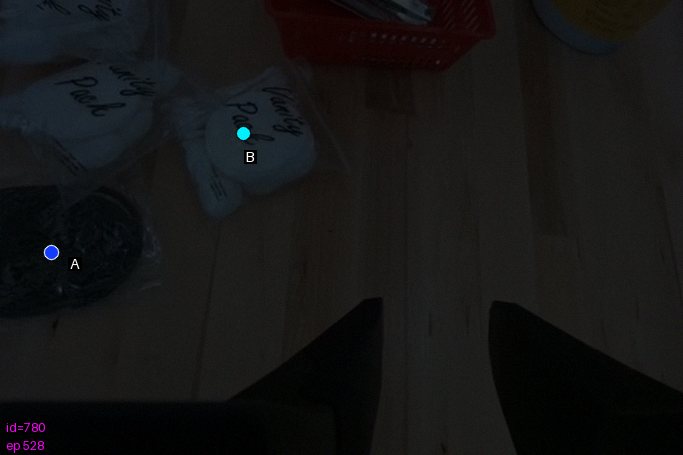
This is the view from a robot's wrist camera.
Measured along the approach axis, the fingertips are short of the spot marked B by 0.17 m.
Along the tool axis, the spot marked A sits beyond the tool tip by 0.12 m.
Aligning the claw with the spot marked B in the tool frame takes 0.10 m left and 0.03 m up.
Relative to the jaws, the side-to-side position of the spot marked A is 0.20 m left.
